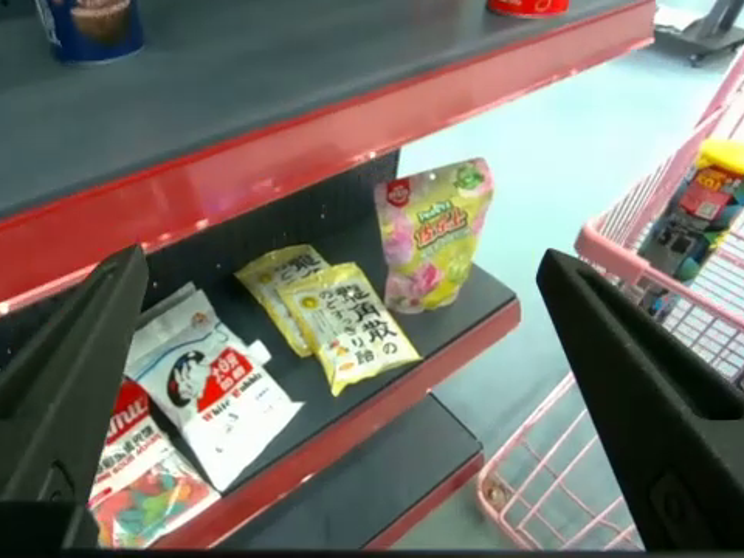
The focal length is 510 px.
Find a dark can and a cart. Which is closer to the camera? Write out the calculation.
Dark can: at (93, 28), depth ~ 34.1 cm
Cart: at (551, 501), depth ~ 98.4 cm
Comparison: 34.1 < 98.4
Answer: dark can
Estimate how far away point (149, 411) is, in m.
0.60
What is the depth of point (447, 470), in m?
0.95
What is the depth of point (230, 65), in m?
0.34
